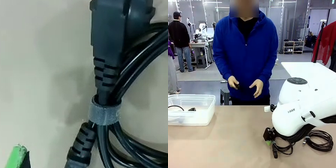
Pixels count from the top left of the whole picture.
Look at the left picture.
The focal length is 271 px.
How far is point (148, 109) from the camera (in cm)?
18.4
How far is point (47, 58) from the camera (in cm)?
18.0
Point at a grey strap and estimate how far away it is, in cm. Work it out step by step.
Pixel: (103, 113)
Edge pixels: (89, 112), (119, 117)
Span in pixels = sqrt((119 - 89)^2 + (117 - 112)^2) = 30 px
Actual span ≈ 1.9 cm
Depth = focal length * actual span / span in pixels = 271 * 1.9 / 30 = 17.2 cm
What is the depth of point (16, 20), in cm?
17.5
